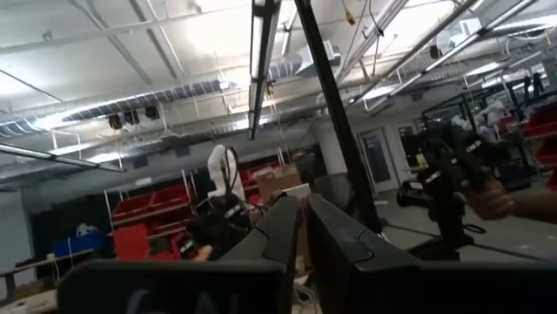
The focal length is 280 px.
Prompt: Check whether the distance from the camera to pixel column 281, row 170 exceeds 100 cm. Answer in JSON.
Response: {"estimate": true}

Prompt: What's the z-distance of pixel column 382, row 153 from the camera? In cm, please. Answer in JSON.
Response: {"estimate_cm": 470.0}

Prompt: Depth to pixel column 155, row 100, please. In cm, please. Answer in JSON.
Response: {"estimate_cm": 358.4}

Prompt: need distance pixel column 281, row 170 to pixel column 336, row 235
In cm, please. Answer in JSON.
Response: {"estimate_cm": 251.0}

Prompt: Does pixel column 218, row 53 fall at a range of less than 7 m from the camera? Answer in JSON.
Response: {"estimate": true}

